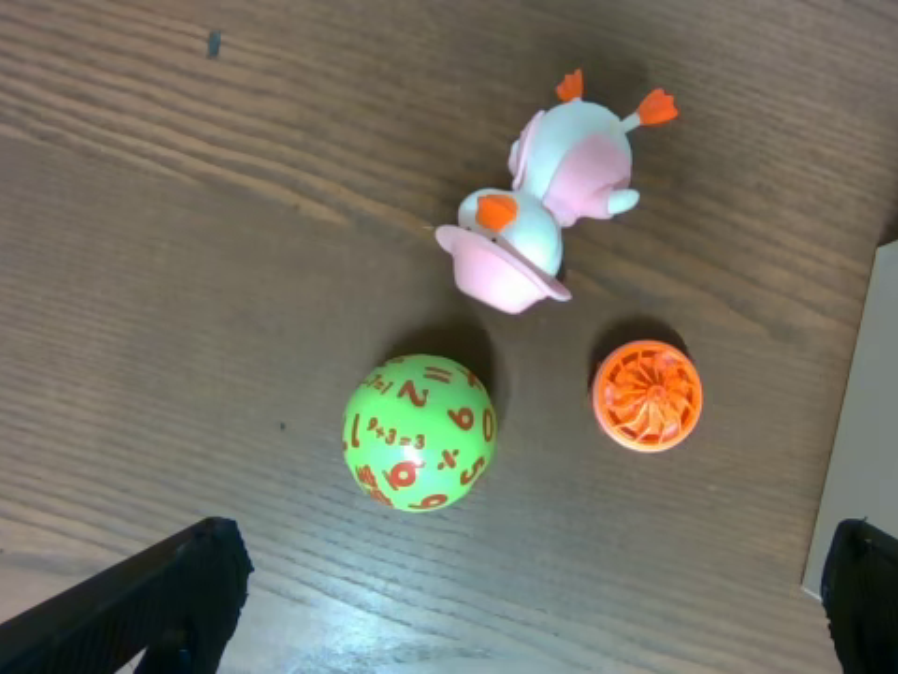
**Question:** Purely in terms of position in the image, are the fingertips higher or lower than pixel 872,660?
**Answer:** higher

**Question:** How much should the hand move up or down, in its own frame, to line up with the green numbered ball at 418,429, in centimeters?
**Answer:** down 6.1 cm

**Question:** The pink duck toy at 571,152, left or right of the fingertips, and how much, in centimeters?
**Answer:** right 2.1 cm

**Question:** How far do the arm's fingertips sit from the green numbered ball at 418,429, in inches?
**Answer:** roughly 5.6 in

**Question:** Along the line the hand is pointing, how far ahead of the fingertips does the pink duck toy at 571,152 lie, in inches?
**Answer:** roughly 8.0 in

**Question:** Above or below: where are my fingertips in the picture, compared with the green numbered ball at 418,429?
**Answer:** below

